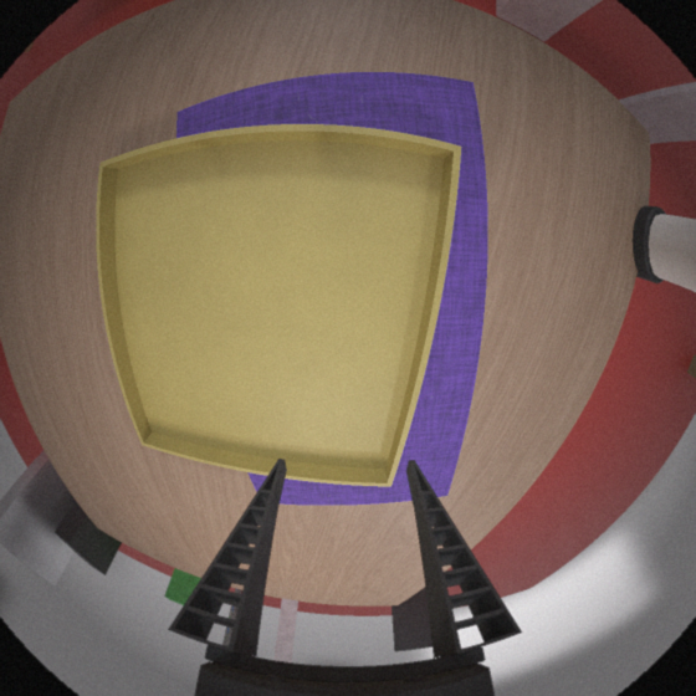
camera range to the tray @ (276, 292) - 19 centimeters.
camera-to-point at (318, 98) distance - 14 centimeters.
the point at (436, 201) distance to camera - 17 centimeters.
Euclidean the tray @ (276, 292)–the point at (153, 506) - 46 centimeters.
